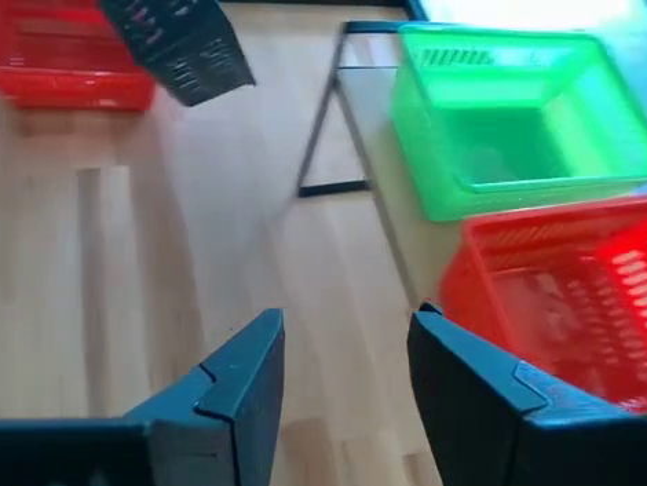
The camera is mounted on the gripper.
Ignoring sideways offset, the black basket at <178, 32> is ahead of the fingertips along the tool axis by 0.213 m.
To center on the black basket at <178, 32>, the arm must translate left.
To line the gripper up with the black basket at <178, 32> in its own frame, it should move 0.092 m to the left and 0.085 m up.
